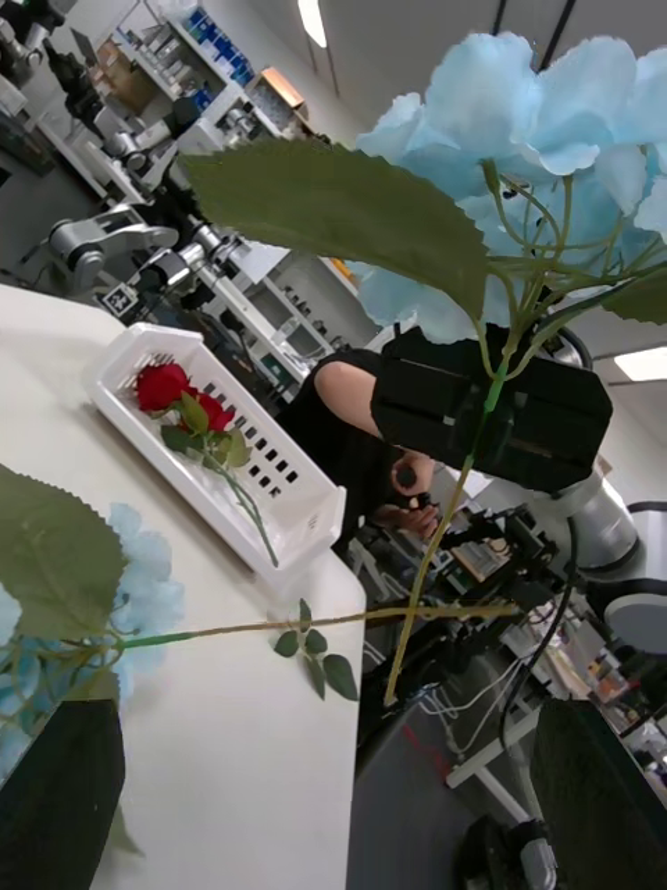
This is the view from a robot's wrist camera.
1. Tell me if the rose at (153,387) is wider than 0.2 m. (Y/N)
N.
